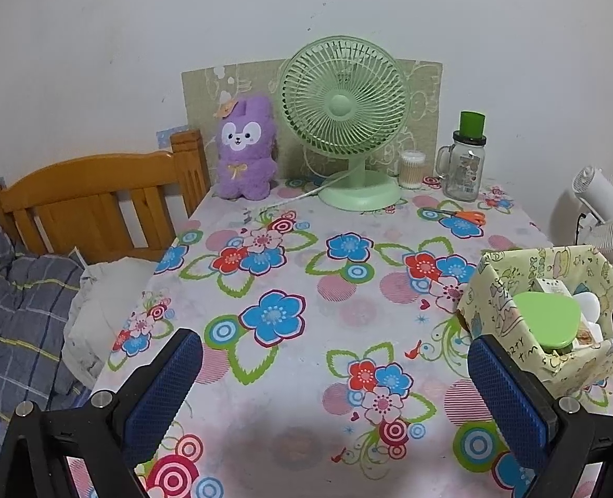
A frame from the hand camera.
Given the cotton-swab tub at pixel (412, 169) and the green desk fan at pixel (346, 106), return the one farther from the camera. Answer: cotton-swab tub
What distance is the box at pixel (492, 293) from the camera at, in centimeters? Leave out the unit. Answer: 28.3
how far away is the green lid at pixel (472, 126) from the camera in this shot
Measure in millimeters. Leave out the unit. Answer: 536
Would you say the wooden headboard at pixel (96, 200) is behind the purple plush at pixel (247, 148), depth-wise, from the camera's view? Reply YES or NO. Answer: YES.
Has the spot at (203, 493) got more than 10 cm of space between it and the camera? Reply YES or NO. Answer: YES.
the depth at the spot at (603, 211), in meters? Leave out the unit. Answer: 0.566
